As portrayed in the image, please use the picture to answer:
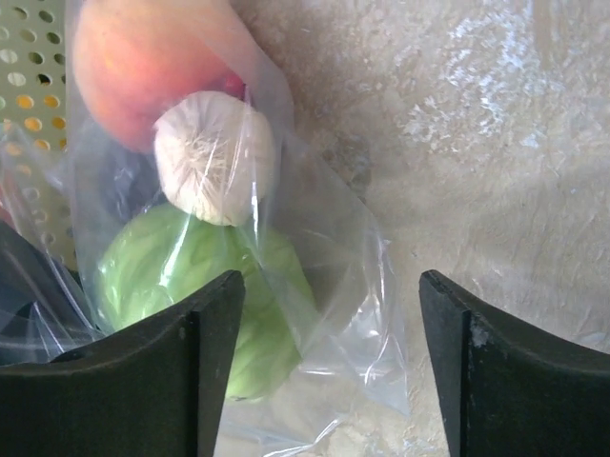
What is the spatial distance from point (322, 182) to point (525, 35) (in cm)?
9.7

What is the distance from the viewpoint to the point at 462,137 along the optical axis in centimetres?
14.7

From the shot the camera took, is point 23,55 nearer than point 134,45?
No

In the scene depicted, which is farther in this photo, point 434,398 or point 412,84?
point 434,398

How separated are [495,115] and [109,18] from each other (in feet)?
0.48

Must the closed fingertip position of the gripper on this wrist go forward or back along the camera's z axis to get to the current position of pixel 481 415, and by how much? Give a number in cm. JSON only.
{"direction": "back", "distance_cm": 6.5}

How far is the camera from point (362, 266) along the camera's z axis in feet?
0.61

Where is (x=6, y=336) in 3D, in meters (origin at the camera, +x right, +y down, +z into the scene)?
(-0.128, 0.047, 0.184)

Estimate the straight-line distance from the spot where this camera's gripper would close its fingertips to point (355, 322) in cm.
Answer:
5.4

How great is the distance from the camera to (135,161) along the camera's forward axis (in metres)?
0.18

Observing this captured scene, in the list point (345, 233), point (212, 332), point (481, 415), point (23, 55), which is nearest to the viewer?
point (481, 415)

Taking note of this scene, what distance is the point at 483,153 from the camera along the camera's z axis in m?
0.14

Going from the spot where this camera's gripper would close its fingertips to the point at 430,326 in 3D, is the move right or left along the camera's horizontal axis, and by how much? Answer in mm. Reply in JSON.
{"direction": "right", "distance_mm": 31}

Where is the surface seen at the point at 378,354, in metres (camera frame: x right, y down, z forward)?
(0.036, 0.062, 0.197)

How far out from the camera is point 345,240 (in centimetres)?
18.6

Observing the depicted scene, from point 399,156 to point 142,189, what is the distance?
112mm

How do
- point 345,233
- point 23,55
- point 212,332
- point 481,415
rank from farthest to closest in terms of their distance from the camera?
point 23,55
point 345,233
point 212,332
point 481,415

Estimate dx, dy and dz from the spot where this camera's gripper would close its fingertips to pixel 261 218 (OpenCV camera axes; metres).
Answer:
(-0.025, -0.021, 0.002)

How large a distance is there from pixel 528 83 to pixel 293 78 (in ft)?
0.34

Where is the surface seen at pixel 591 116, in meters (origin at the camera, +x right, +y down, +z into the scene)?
(0.087, -0.034, 0.118)

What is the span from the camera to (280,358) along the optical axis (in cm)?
16.3

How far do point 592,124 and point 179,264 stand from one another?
5.65 inches

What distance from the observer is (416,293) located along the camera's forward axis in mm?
179

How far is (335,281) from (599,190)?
109 millimetres

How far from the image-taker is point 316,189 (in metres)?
0.19

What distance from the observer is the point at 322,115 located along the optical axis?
0.615 feet
